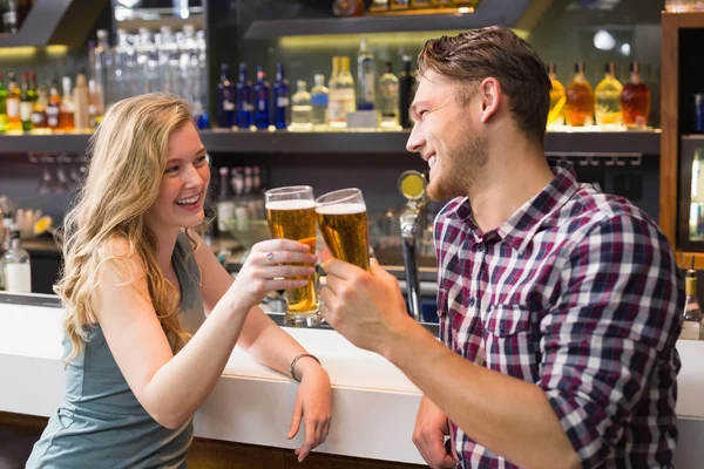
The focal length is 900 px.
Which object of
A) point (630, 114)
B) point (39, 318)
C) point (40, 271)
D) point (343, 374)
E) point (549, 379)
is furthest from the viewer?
point (40, 271)

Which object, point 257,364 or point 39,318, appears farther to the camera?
point 39,318

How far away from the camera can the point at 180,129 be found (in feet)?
5.48

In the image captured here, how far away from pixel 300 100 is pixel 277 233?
115 inches

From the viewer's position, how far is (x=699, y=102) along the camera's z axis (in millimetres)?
3492

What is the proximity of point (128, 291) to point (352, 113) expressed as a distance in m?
2.46

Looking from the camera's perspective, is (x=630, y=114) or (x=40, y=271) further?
(x=40, y=271)

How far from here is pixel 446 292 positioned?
1458 mm

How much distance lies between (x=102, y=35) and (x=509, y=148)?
348 cm

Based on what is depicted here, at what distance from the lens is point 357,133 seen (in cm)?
383

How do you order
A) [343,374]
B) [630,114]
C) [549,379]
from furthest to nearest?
1. [630,114]
2. [343,374]
3. [549,379]

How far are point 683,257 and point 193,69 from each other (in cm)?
230

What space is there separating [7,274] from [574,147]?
2140mm

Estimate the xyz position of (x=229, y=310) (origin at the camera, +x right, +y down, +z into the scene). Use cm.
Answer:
(-19, 11, 137)

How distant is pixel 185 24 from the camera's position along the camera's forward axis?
170 inches

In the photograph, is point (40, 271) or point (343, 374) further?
point (40, 271)

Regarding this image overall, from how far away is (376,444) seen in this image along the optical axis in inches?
61.1

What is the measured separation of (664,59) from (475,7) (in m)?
0.78

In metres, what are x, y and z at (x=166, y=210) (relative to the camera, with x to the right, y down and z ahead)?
(-0.34, -0.04, 1.67)

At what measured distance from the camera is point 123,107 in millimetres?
1694

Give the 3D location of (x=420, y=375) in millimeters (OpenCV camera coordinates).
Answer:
(88, 181, 1155)

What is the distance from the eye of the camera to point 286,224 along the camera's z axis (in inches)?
50.2

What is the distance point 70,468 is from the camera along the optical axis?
5.24 ft
